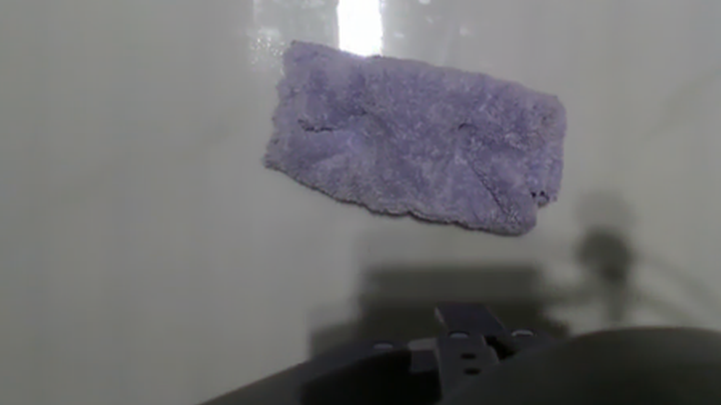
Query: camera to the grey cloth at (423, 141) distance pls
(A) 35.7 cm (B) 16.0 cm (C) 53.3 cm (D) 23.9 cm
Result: A
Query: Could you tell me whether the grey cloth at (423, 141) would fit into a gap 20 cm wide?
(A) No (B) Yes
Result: B
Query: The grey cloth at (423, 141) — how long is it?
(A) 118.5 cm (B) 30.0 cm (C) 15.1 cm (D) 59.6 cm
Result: C
